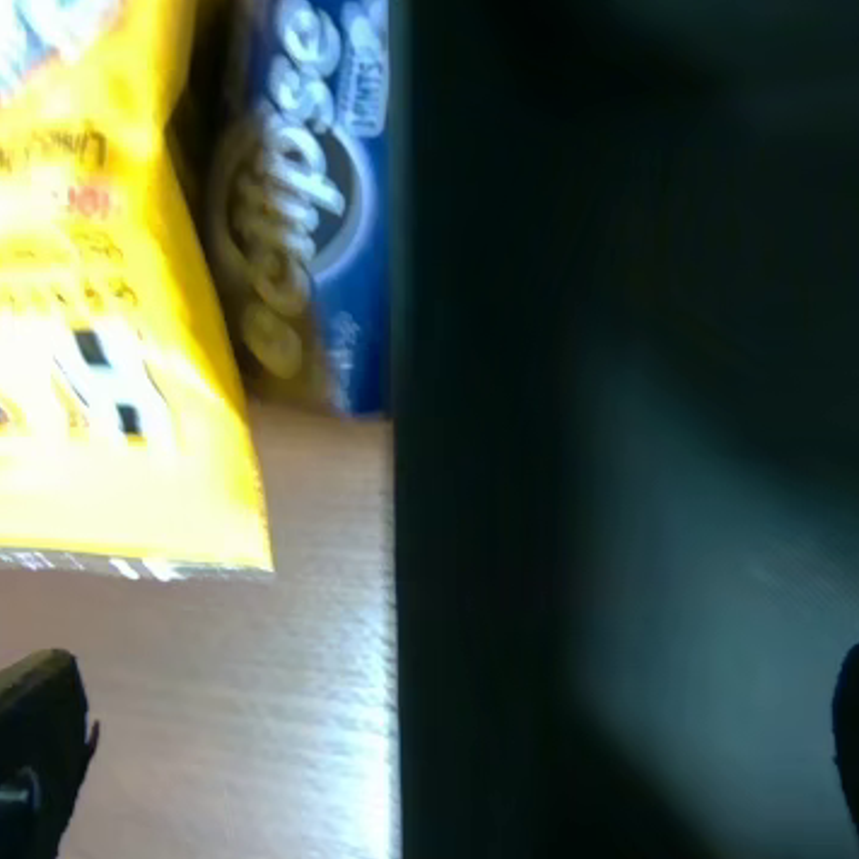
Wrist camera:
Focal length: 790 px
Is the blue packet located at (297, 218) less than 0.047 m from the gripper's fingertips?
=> no
